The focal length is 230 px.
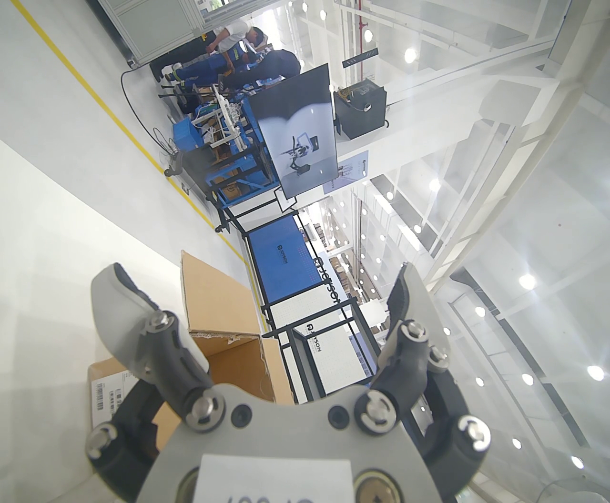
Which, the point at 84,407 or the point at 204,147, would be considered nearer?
the point at 84,407

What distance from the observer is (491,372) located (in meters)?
8.111

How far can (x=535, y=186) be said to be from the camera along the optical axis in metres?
5.245

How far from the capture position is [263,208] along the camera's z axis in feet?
12.833

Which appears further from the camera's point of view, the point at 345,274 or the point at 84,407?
the point at 345,274

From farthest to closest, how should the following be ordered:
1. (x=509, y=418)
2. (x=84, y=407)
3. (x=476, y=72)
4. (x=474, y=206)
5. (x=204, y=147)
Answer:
(x=509, y=418), (x=474, y=206), (x=476, y=72), (x=204, y=147), (x=84, y=407)

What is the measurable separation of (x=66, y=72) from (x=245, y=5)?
1.989 meters

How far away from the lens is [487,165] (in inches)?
220.25

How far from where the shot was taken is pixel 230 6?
7.324 feet

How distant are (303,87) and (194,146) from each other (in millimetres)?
1529

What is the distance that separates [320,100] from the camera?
229.1 cm

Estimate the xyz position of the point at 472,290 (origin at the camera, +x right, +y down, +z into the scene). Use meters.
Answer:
(6.862, 1.334, 8.399)

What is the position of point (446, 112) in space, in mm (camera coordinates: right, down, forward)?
(2535, -2343, 3564)

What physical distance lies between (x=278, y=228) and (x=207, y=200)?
1.403 m

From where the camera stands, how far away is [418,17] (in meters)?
5.658

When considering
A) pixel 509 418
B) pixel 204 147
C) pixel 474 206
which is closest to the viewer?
pixel 204 147

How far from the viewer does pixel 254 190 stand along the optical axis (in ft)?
11.419

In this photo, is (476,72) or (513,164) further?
(513,164)

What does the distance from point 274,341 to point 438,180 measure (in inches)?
315.01

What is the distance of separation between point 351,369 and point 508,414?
31.852 ft

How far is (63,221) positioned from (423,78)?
5.110 meters

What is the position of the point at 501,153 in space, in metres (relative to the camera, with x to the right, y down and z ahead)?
(4.608, -2.250, 4.695)

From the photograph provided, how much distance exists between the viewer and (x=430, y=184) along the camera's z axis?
23.047 feet
